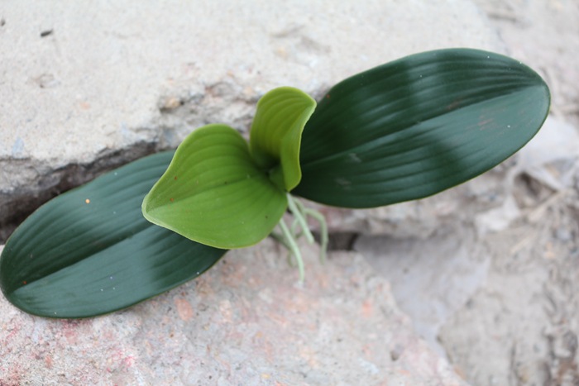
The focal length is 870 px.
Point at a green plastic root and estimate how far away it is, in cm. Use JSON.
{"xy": [300, 231], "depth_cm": 51.8}
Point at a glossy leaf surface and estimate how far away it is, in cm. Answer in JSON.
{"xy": [418, 126], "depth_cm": 44.3}
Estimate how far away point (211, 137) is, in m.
0.44
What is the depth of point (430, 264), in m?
0.58
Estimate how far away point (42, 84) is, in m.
0.48
